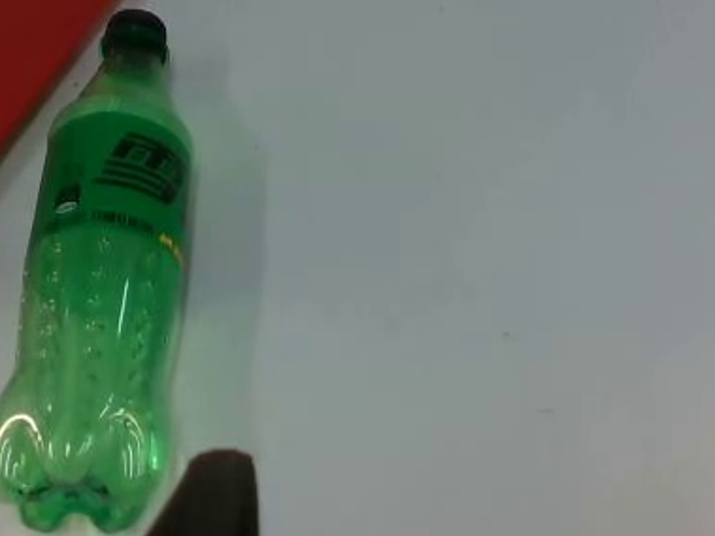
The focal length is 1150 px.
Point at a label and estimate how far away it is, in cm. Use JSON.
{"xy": [117, 170], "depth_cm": 44.9}
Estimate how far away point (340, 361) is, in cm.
45.6
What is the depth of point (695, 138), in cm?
52.5
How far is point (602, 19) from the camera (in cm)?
57.9
